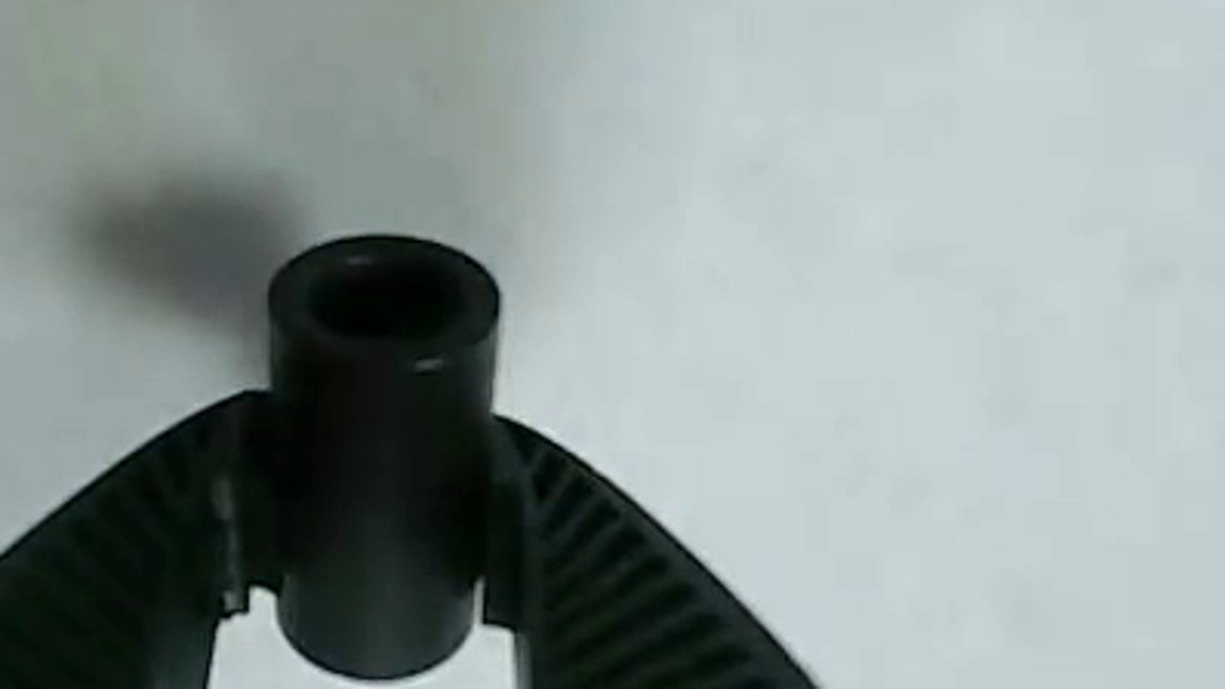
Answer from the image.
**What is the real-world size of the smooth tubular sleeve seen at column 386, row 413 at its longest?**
42 millimetres

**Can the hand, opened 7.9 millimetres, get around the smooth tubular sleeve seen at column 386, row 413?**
No

